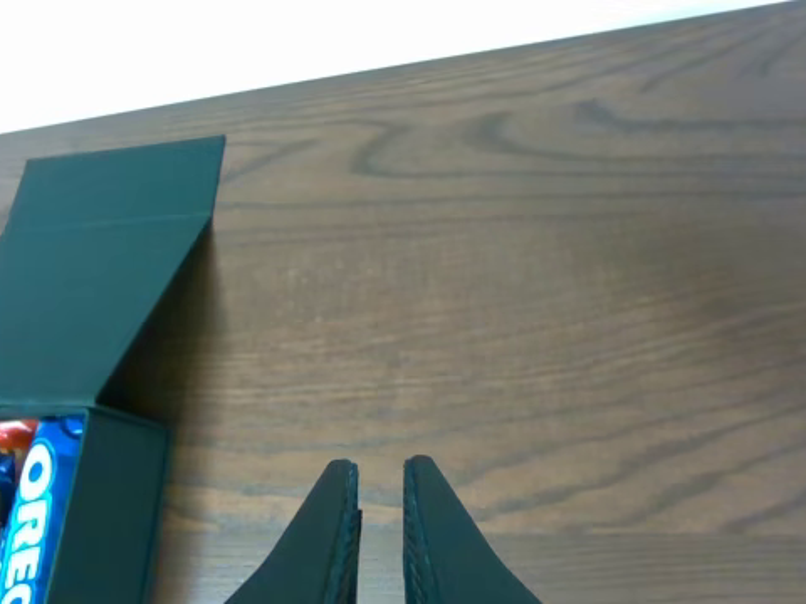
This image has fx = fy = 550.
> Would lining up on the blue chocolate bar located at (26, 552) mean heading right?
no
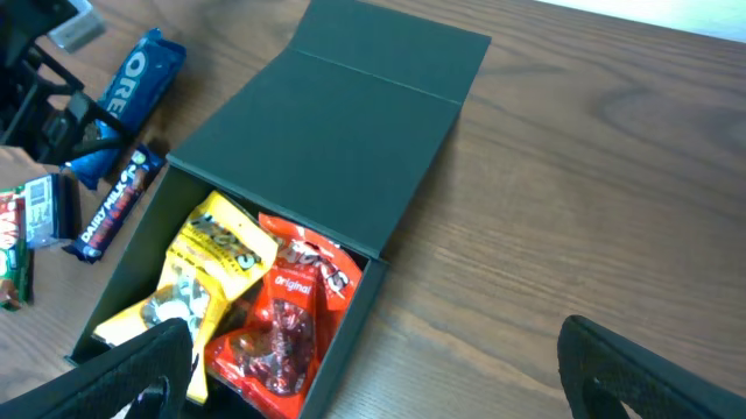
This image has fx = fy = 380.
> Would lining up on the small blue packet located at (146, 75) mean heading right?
no
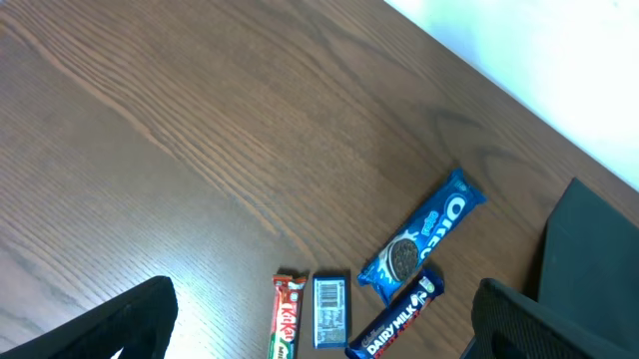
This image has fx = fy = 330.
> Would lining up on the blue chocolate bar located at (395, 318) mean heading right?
yes
